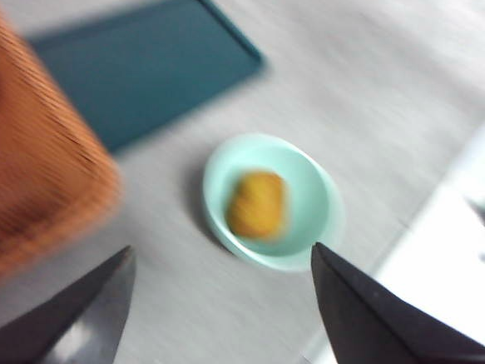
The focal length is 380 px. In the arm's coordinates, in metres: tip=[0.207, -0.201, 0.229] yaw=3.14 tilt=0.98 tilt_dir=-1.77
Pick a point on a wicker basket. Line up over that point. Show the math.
Wicker basket: pixel (37, 178)
Going straight down, the gripper lands at: (153, 350)
Gap right in the image ≈ -0.111 m
Gap up in the image ≈ 0.123 m
Image right, in the arm's axes = (cos(yaw), sin(yaw)) = (cos(3.14), sin(3.14)) = (-1.000, 0.002)
Image up, in the arm's axes = (-sin(yaw), cos(yaw)) = (-0.002, -1.000)
Move = gap right × image right + gap up × image up = -0.111 × (-1.000, 0.002) + 0.123 × (-0.002, -1.000) = (0.111, -0.123) m
Goal = tip + move = (0.207, -0.201) + (0.111, -0.123) = (0.318, -0.324) m
Distance to move = √(0.111² + (-0.123)²) = 0.166 m
Lined up before the move (within 0.02 m)? 0.166 ≥ 0.02, so no
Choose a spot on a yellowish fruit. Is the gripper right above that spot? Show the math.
Yellowish fruit: pixel (256, 210)
Going straight down, the gripper lands at: (153, 350)
Gap right in the image ≈ 0.072 m
Gap up in the image ≈ 0.104 m
Image right, in the arm's axes = (cos(yaw), sin(yaw)) = (cos(3.14), sin(3.14)) = (-1.000, 0.002)
Image up, in the arm's axes = (-sin(yaw), cos(yaw)) = (-0.002, -1.000)
Move = gap right × image right + gap up × image up = 0.072 × (-1.000, 0.002) + 0.104 × (-0.002, -1.000) = (-0.072, -0.104) m
Goal = tip + move = (0.207, -0.201) + (-0.072, -0.104) = (0.135, -0.305) m
Distance to move = √((-0.072)² + (-0.104)²) = 0.126 m
Lined up (within 0.02 m)? 0.126 ≥ 0.02, so no
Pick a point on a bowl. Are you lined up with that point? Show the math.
Bowl: pixel (315, 211)
Going straight down, the gripper lands at: (153, 350)
Gap right in the image ≈ 0.136 m
Gap up in the image ≈ 0.116 m
Image right, in the arm's axes = (cos(yaw), sin(yaw)) = (cos(3.14), sin(3.14)) = (-1.000, 0.002)
Image up, in the arm's axes = (-sin(yaw), cos(yaw)) = (-0.002, -1.000)
Move = gap right × image right + gap up × image up = 0.136 × (-1.000, 0.002) + 0.116 × (-0.002, -1.000) = (-0.136, -0.116) m
Goal = tip + move = (0.207, -0.201) + (-0.136, -0.116) = (0.071, -0.317) m
Distance to move = √((-0.136)² + (-0.116)²) = 0.179 m
Lined up (within 0.02 m)? 0.179 ≥ 0.02, so no
